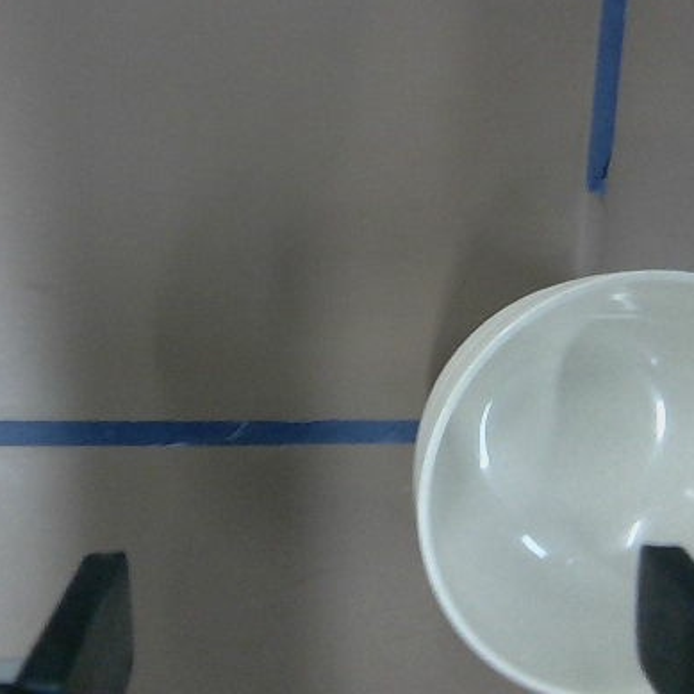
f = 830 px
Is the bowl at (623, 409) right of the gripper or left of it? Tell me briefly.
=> The side of the gripper that the bowl at (623, 409) is on is the right.
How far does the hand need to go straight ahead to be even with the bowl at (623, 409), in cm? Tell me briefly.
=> The along-axis distance from the fingertips to the bowl at (623, 409) works out to 17.3 cm.
